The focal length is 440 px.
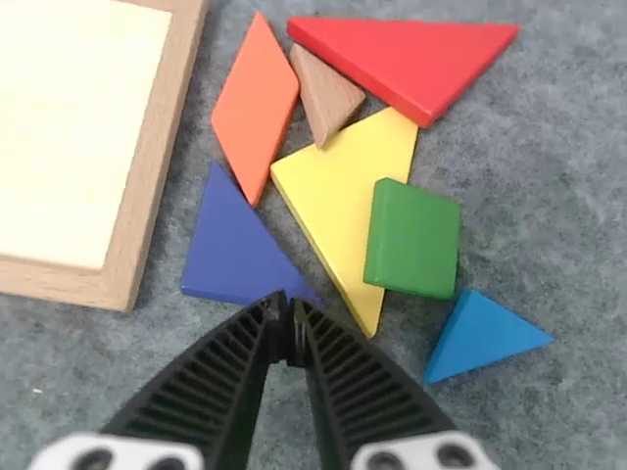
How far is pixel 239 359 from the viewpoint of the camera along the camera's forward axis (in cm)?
9.9

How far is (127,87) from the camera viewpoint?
153mm

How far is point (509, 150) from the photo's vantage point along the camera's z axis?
6.57 inches

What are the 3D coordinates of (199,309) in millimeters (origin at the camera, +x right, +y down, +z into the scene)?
(-35, 26, 142)

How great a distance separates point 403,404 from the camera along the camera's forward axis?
0.277 feet

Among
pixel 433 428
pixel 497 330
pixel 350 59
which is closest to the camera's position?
pixel 433 428

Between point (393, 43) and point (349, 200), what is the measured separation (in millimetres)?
65

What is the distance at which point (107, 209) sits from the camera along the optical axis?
0.465 ft

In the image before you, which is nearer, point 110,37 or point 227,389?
point 227,389

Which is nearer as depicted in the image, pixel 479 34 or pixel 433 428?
pixel 433 428

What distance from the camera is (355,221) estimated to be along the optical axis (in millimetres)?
154

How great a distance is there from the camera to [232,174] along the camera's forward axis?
158mm

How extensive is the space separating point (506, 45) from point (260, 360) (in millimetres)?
158

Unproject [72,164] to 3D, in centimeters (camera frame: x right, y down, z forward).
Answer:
(-7.7, -2.1, 14.6)

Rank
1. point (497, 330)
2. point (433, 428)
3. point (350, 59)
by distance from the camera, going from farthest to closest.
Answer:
point (350, 59) → point (497, 330) → point (433, 428)

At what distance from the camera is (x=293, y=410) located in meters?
0.14

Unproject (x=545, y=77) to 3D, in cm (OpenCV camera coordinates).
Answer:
(9.3, -6.0, 17.6)

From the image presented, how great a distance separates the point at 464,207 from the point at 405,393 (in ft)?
0.30

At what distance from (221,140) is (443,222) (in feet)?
0.26

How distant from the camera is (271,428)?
0.447 feet

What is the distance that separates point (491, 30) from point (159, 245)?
0.495ft

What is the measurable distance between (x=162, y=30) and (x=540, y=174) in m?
0.15

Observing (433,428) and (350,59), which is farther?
(350,59)
